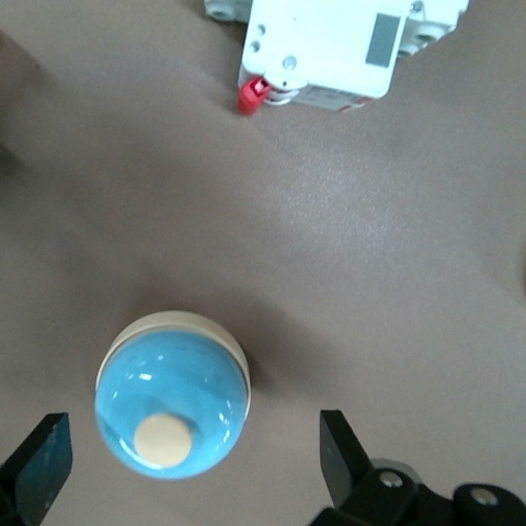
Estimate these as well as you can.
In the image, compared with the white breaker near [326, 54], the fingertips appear lower.
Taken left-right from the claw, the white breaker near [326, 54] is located 4 centimeters to the right.
